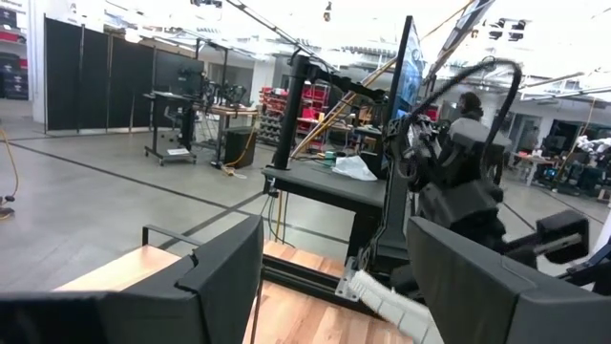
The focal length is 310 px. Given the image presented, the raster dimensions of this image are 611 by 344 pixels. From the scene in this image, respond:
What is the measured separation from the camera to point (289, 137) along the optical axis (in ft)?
3.52

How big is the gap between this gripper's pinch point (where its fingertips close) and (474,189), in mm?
257

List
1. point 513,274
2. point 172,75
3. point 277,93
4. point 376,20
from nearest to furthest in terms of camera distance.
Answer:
point 513,274 → point 172,75 → point 376,20 → point 277,93

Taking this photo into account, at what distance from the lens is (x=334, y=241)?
2878mm

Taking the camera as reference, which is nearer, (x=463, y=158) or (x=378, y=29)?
(x=463, y=158)

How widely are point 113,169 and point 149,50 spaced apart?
8.187 feet

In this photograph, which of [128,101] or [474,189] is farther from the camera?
[128,101]

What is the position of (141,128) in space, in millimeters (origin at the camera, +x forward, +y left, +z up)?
(5325, 2886, 802)

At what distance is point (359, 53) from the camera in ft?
16.00

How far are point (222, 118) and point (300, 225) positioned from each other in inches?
90.86

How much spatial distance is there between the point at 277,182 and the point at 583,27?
16.856 feet

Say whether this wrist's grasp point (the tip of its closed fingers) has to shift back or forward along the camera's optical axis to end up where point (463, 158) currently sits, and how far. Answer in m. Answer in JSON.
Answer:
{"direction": "forward", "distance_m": 0.222}

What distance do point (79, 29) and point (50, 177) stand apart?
2.47 m

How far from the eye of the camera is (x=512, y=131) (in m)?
5.12

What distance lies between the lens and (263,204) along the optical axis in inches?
135.21

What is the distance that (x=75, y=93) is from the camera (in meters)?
4.40

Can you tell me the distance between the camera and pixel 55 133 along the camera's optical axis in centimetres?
445.1

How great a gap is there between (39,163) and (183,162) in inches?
60.85

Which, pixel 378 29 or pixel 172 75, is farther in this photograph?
pixel 378 29

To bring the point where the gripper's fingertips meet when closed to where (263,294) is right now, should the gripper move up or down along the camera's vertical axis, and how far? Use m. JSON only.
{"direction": "down", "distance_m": 0.227}

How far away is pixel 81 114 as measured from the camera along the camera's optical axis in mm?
4509

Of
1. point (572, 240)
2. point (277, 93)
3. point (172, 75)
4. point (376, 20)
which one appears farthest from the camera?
point (277, 93)

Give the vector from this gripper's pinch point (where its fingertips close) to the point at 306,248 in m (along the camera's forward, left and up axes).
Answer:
(2.542, 0.021, -0.616)

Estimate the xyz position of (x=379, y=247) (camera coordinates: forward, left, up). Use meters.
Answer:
(0.598, -0.138, -0.142)

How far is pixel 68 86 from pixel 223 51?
2311 millimetres

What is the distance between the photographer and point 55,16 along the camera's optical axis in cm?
424.4

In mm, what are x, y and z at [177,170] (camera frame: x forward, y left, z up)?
(3953, 1682, 54)
